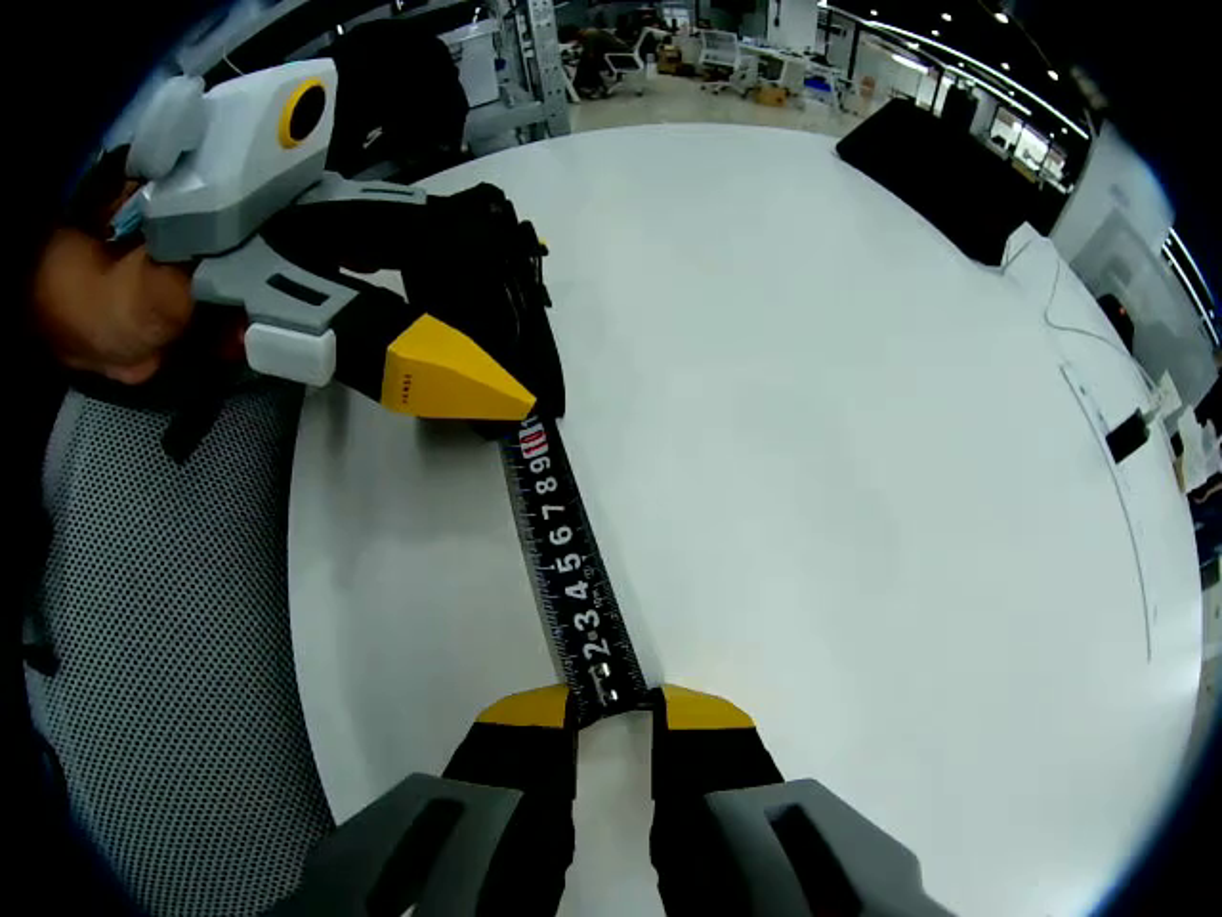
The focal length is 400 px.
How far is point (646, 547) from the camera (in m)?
0.145
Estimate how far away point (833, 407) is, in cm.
16.5
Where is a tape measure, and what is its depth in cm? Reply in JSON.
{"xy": [579, 610], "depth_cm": 11.2}
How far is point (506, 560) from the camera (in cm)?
14.6
